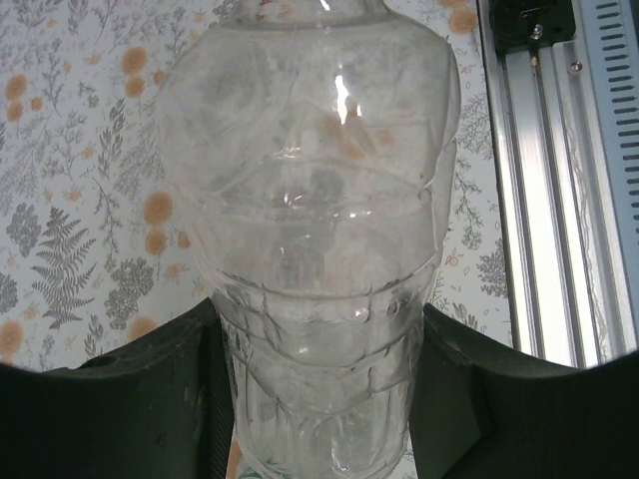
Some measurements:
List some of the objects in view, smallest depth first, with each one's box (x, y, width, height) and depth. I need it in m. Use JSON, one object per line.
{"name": "silver aluminum rail", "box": [478, 0, 159, 367], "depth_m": 0.336}
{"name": "light blue perforated duct", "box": [580, 0, 59, 329], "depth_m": 0.371}

